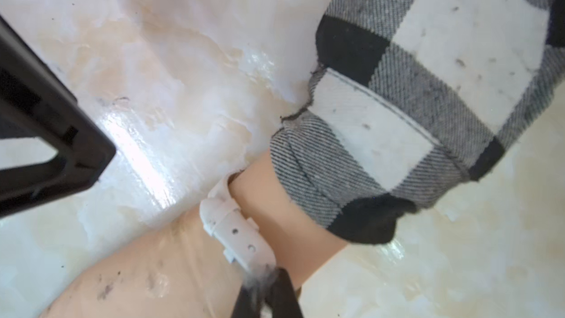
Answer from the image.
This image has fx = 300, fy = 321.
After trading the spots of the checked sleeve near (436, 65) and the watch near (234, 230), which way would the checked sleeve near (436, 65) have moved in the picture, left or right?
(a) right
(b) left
(b) left

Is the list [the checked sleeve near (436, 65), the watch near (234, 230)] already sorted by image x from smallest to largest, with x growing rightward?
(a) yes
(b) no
(b) no

